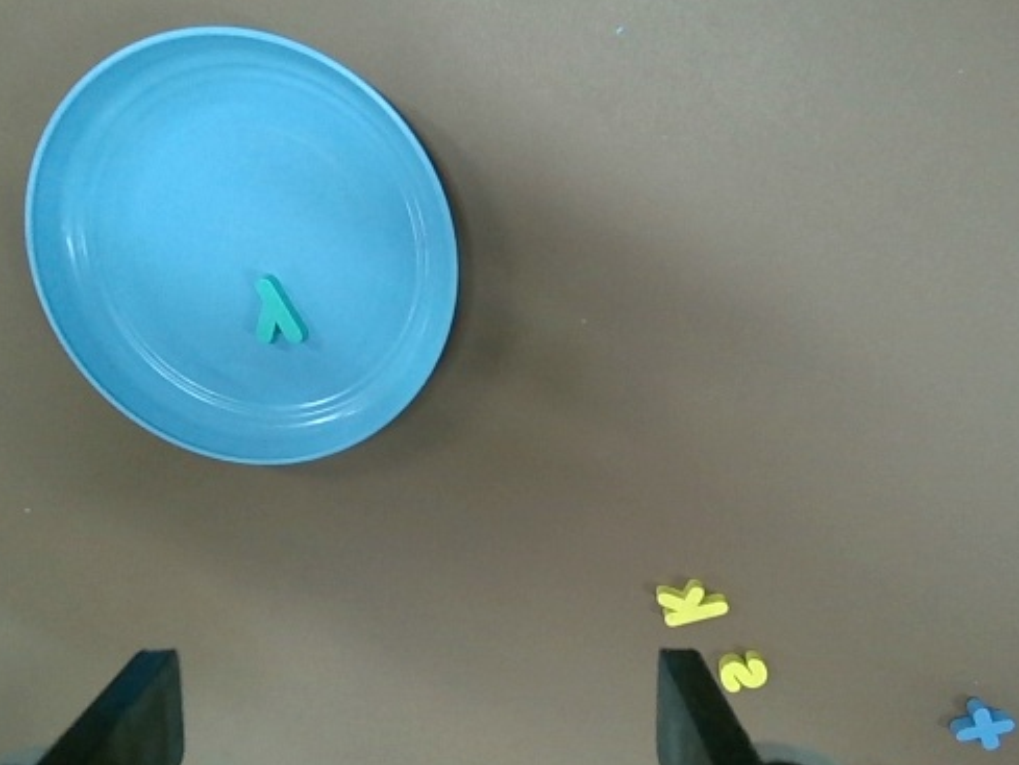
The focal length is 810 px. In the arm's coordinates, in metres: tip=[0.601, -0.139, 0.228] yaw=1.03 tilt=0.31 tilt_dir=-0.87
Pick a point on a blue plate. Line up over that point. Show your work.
Blue plate: pixel (176, 186)
Where the gripper would land: (499, 310)
Offset right in the image ≈ -0.147 m
Offset up in the image ≈ 0.060 m
Image right, in the arm's axes = (cos(yaw), sin(yaw)) = (cos(1.03), sin(1.03)) = (0.515, 0.857)
Image up, in the arm's axes = (-sin(yaw), cos(yaw)) = (-0.857, 0.515)
Move = offset right * image right + offset up * image up = -0.147 * (0.515, 0.857) + 0.060 * (-0.857, 0.515) = (-0.127, -0.095) m
New position = tip + move = (0.601, -0.139) + (-0.127, -0.095) = (0.474, -0.234) m
Distance to move = sqrt((-0.127)^2 + (-0.095)^2) = 0.159 m
Lined up before the move (within 0.02 m)? 0.159 >= 0.02, so no
